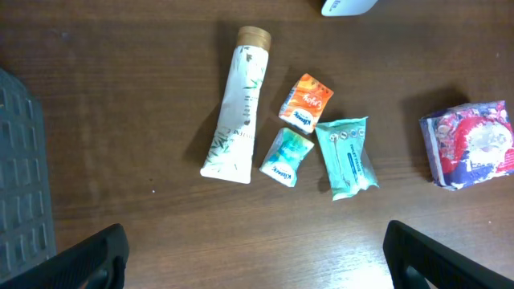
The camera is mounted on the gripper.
Looking at the image, are the gripper's fingertips to the left or to the right of the grey bin @ column 27, row 237?
right
Looking at the grey bin @ column 27, row 237, would the green packet @ column 341, row 133 have to come closer to the camera or go farther from it to end up there?
closer
To put the grey bin @ column 27, row 237 where the green packet @ column 341, row 133 is, should it go right or left in the photo?
right
Moving the green packet @ column 341, row 133 toward the grey bin @ column 27, row 237: up or down, as seen in the picture?
down
